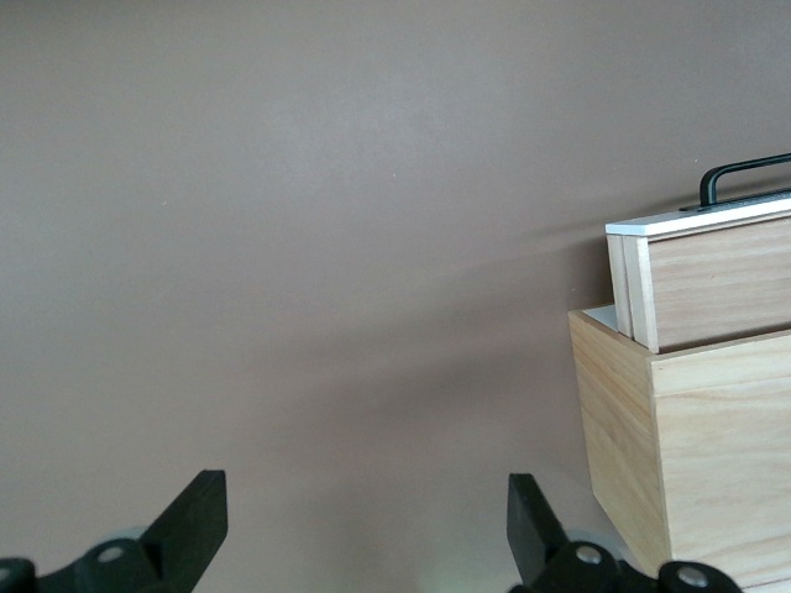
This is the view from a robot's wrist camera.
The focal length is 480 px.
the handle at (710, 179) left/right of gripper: Right.
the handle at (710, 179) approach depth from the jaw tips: 25.8 cm.
